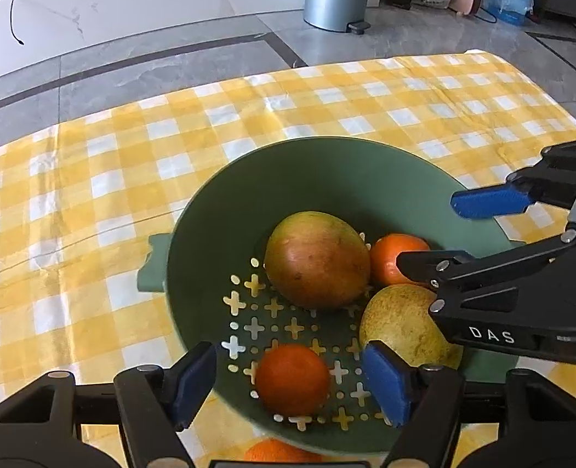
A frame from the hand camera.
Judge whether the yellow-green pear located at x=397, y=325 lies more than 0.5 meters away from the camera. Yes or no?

no

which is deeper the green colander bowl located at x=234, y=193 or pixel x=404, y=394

the green colander bowl located at x=234, y=193

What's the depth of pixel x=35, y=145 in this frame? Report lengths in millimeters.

355 millimeters

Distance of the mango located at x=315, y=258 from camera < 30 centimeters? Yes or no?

yes

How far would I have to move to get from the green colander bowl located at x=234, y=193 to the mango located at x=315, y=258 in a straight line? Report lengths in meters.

0.062 meters

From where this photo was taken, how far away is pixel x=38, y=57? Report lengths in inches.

47.5 inches

